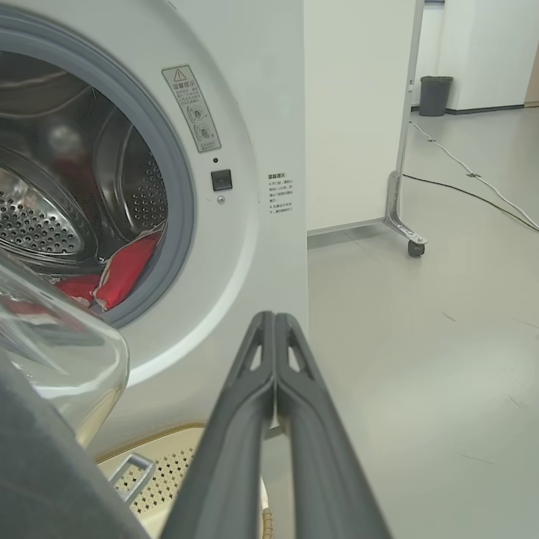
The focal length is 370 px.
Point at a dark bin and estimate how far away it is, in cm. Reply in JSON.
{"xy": [436, 93], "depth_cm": 283.3}
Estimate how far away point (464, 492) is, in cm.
54.3
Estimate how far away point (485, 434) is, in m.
0.63
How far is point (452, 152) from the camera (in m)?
2.10
